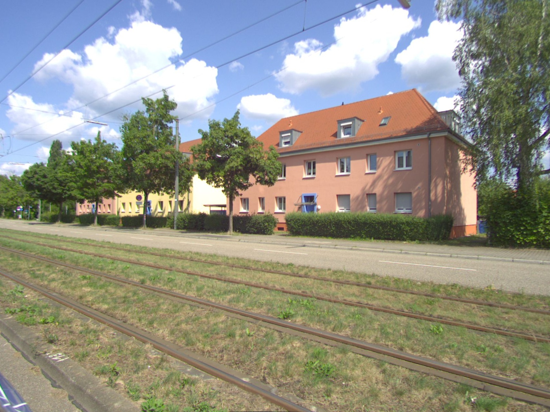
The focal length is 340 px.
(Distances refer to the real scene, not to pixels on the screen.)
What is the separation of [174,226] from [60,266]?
80.4 feet

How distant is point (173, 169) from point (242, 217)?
8683mm

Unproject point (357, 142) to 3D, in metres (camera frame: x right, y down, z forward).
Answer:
(6.07, -4.54, 25.39)

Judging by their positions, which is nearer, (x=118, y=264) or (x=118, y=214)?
(x=118, y=264)

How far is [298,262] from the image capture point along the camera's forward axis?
11849 millimetres

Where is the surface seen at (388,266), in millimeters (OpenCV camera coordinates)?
(3574, 1862, 10919)

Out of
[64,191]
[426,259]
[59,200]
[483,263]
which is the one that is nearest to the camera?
[483,263]

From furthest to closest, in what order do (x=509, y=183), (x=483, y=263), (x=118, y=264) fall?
(x=509, y=183)
(x=483, y=263)
(x=118, y=264)

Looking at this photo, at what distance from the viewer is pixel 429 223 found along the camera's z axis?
18.7m

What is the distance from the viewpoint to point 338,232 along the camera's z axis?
2202cm

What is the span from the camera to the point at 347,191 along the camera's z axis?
2605 cm

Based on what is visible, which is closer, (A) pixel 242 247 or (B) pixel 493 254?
(B) pixel 493 254

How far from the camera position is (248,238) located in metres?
25.0

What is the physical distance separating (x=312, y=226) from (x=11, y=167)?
45.1m

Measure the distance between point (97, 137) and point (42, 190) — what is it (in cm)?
1424

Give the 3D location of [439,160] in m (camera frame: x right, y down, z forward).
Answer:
(10.34, -2.78, 22.00)

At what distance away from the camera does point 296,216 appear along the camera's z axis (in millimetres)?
24256

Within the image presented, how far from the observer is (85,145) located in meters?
42.8

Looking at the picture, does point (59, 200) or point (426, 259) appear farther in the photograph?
point (59, 200)

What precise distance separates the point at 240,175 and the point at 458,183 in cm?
1547

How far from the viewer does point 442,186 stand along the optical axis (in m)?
21.9

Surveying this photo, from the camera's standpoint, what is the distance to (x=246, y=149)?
25.4 m

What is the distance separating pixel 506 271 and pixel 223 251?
34.6 feet
